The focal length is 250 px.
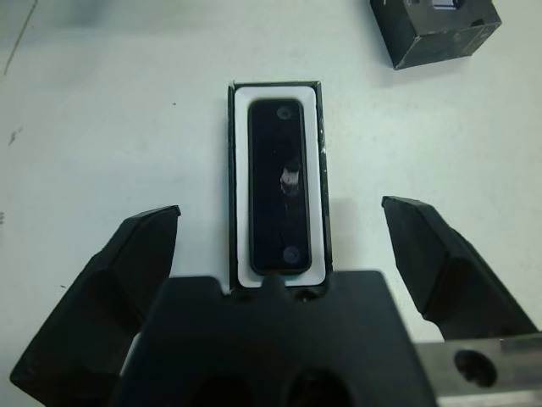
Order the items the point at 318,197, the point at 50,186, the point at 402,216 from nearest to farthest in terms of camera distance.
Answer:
1. the point at 402,216
2. the point at 318,197
3. the point at 50,186

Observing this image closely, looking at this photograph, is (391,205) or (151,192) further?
(151,192)

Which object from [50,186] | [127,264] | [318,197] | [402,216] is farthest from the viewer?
[50,186]

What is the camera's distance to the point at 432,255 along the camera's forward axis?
0.082 metres

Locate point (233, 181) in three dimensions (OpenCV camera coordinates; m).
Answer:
(-0.023, -0.018, 0.126)

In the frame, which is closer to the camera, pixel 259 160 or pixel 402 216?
pixel 402 216

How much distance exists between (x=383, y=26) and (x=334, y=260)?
0.149 m

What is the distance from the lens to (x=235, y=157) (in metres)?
0.126

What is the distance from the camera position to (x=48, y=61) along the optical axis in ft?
0.509

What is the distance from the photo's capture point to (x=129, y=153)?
0.484ft

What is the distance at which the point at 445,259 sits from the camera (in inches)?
2.97

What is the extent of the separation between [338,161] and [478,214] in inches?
3.39

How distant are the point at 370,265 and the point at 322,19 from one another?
157 millimetres

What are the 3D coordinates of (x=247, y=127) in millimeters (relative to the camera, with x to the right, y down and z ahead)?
(-17, -46, 129)

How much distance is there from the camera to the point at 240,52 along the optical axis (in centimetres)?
15.6

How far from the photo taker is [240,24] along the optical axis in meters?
0.159

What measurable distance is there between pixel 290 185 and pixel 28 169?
0.516ft

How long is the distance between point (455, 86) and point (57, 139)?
246 mm

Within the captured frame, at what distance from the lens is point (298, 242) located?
0.396 feet

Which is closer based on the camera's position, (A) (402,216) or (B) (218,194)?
(A) (402,216)

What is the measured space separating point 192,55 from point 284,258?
138mm

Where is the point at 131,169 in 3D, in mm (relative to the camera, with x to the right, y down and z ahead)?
(-86, -28, 146)

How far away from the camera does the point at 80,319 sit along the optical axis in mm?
64
